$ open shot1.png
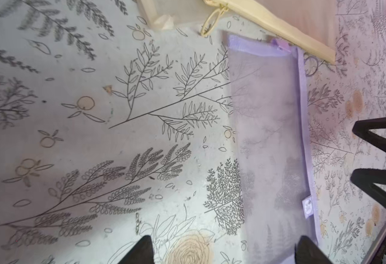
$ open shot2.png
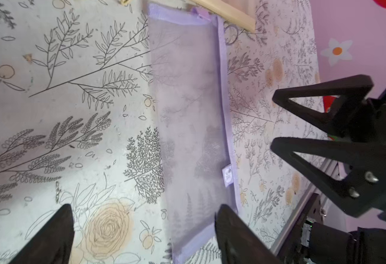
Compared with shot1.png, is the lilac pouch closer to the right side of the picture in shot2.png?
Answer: no
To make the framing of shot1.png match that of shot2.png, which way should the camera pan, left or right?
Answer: right
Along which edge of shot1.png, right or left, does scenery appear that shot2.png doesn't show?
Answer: left
